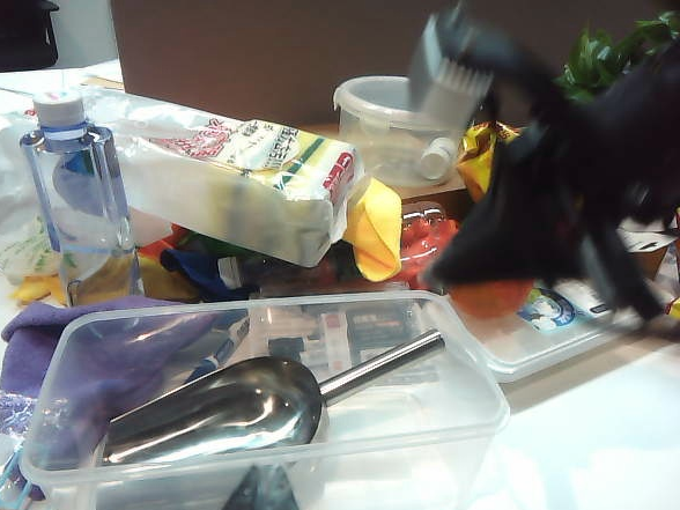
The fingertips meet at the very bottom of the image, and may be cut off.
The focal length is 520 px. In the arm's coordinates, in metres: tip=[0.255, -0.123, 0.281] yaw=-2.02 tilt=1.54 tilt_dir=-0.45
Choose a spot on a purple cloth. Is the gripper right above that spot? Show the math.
Purple cloth: pixel (30, 356)
Where the gripper would land: below the image
Gap right in the image ≈ -0.210 m
Gap up in the image ≈ 0.255 m
Image right, in the arm's axes = (cos(yaw), sin(yaw)) = (cos(-2.02), sin(-2.02)) = (-0.434, -0.901)
Image up, in the arm's axes = (-sin(yaw), cos(yaw)) = (0.901, -0.434)
Move = gap right × image right + gap up × image up = -0.210 × (-0.434, -0.901) + 0.255 × (0.901, -0.434) = (0.321, 0.079) m
New position = tip + move = (0.255, -0.123) + (0.321, 0.079) = (0.576, -0.044) m
Distance to move = √(0.321² + 0.079²) = 0.331 m
Lined up (within 0.02 m)? 0.331 ≥ 0.02, so no
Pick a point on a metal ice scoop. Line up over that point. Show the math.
Metal ice scoop: pixel (230, 405)
Where the gripper would land: below the image
Gap right in the image ≈ -0.053 m
Gap up in the image ≈ 0.229 m
Image right, in the arm's axes = (cos(yaw), sin(yaw)) = (cos(-2.02), sin(-2.02)) = (-0.434, -0.901)
Image up, in the arm's axes = (-sin(yaw), cos(yaw)) = (0.901, -0.434)
Move = gap right × image right + gap up × image up = -0.053 × (-0.434, -0.901) + 0.229 × (0.901, -0.434) = (0.229, -0.052) m
New position = tip + move = (0.255, -0.123) + (0.229, -0.052) = (0.484, -0.175) m
Distance to move = √(0.229² + (-0.052)²) = 0.235 m
Lined up before moving (within 0.02 m)? 0.235 ≥ 0.02, so no
